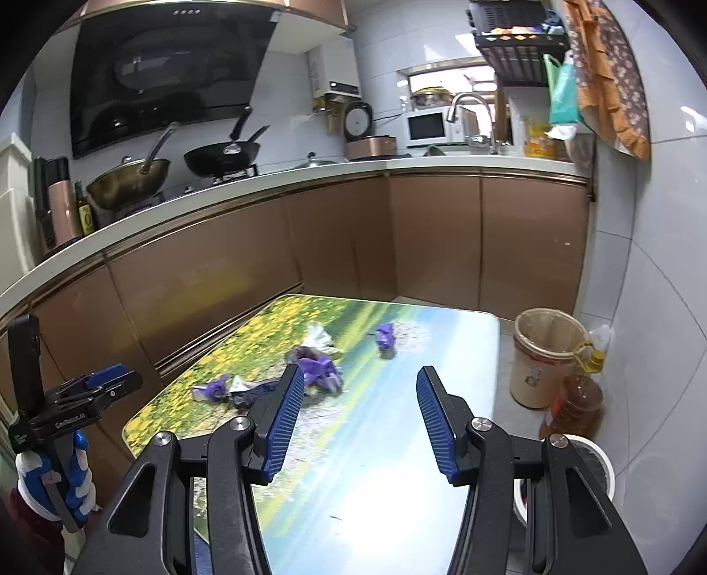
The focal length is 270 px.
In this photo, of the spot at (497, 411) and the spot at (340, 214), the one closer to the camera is the spot at (497, 411).
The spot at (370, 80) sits 145.0 centimeters from the camera.
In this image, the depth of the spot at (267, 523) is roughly 22.5 centimeters.
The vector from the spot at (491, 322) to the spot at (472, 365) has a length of 13.9 centimeters.
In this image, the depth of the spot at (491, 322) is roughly 51.4 centimeters.
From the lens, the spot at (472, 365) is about 42.2 centimeters away.
